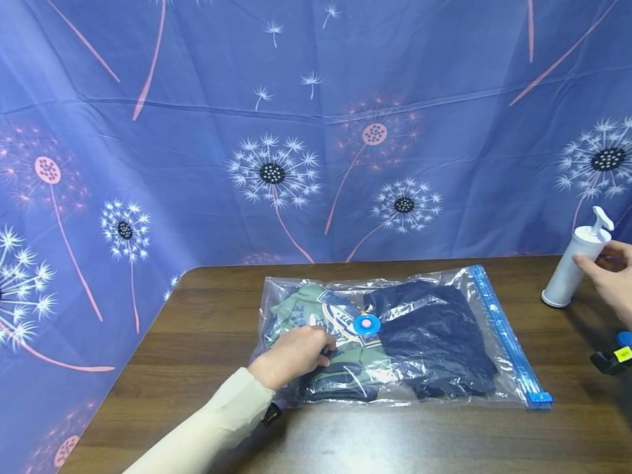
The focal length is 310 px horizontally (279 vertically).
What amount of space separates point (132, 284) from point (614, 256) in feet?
2.858

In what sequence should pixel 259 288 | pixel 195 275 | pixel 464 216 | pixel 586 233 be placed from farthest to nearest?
pixel 195 275, pixel 259 288, pixel 464 216, pixel 586 233

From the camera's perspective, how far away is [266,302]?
0.665 meters

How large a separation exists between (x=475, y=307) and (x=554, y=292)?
0.486 ft

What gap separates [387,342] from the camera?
54.9cm

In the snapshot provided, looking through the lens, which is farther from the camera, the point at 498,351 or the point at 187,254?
the point at 187,254

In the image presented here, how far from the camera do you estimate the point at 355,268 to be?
76.4cm

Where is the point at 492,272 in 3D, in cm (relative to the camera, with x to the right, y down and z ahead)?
(41.0, 9.1, 69.0)

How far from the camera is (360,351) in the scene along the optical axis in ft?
1.792

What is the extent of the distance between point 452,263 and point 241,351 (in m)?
0.535

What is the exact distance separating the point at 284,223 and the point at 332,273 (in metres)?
0.181

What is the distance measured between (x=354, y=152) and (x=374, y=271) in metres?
0.336

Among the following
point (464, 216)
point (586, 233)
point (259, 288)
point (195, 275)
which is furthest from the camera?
point (195, 275)

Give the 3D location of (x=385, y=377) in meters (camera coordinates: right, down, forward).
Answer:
(0.115, 0.258, 0.501)

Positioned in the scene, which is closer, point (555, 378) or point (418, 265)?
point (555, 378)

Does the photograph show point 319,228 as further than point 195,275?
No

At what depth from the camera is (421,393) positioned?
0.479 meters

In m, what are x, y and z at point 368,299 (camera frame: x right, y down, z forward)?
(0.111, 0.146, 0.641)

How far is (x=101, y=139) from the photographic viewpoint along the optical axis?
56.4 cm

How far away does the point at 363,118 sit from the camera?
0.507m

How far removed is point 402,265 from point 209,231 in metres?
0.479

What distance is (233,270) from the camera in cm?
81.5

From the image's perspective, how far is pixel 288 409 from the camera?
485mm
